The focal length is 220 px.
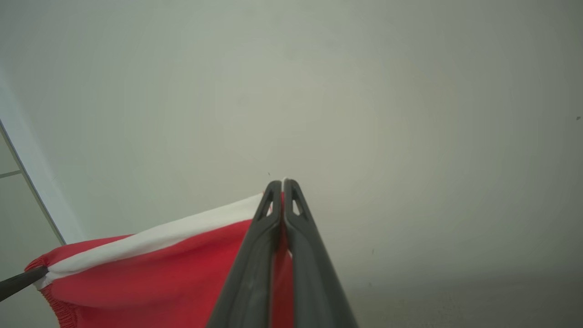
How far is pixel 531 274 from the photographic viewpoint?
16.34 inches

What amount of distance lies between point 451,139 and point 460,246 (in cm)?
22.2

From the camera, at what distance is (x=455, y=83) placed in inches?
14.65

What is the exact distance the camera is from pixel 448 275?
0.46 meters

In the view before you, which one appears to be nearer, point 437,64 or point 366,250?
point 437,64

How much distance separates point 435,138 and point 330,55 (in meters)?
0.24

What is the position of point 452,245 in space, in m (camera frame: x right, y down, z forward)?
(0.326, 0.167, 0.445)

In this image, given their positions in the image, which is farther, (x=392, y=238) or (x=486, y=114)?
(x=392, y=238)

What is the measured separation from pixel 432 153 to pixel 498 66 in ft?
0.56

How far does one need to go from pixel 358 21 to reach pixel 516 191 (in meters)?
0.41

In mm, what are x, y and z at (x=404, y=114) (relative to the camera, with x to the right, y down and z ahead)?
(204, -88, 402)

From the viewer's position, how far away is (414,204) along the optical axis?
444mm

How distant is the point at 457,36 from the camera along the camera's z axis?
13.94 inches

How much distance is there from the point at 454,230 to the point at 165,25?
2.302ft

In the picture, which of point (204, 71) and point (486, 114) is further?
point (204, 71)

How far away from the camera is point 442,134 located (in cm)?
39.7

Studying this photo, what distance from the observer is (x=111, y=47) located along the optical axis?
460mm

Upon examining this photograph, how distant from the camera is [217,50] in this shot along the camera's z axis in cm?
42.7

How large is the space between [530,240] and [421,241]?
0.632 ft

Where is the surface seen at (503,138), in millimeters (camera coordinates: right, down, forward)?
(362, -42, 370)

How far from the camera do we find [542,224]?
0.39m
